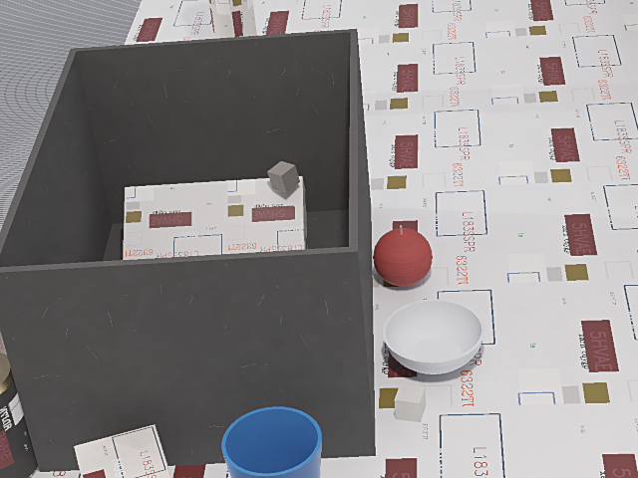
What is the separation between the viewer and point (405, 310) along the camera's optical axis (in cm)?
130.8

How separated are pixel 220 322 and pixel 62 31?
318.9 cm

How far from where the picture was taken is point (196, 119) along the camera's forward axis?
1.453 metres

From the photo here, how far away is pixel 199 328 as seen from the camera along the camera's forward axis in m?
1.113

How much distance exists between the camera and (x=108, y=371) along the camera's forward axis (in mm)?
1142

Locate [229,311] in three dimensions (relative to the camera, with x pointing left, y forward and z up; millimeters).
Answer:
(73, 1103, -59)

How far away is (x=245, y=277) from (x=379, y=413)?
0.229 m

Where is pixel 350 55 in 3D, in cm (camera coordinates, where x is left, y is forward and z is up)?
(-3.1, 134.7, 18.3)

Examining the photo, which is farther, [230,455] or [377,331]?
[377,331]

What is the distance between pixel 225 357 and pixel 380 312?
269 mm

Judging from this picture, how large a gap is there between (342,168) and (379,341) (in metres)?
0.242

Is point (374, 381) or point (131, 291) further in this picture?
point (374, 381)

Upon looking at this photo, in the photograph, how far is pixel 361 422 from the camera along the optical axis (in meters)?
1.168

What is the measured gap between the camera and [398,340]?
129.9 centimetres

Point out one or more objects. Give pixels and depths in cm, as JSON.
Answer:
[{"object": "box", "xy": [212, 219], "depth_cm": 140.8}, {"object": "bowl", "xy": [434, 336], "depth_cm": 131.3}]

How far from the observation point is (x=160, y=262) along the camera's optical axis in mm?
1078

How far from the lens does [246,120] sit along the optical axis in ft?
4.765

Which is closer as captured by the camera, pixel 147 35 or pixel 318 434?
pixel 318 434
